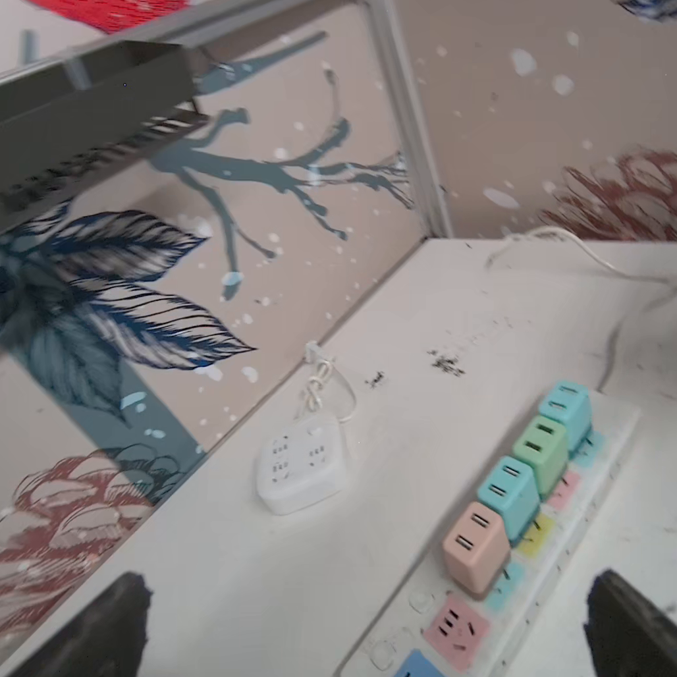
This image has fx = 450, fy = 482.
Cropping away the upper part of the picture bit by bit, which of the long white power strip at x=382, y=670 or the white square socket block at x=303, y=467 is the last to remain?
the long white power strip
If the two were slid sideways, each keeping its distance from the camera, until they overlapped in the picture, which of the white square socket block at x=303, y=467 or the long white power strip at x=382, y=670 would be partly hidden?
the white square socket block
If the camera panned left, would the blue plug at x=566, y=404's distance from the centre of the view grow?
yes
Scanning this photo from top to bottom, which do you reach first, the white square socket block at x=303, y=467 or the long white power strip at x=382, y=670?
the white square socket block
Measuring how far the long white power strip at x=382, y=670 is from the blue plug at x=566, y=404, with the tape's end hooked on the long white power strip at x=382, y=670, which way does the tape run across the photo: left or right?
right
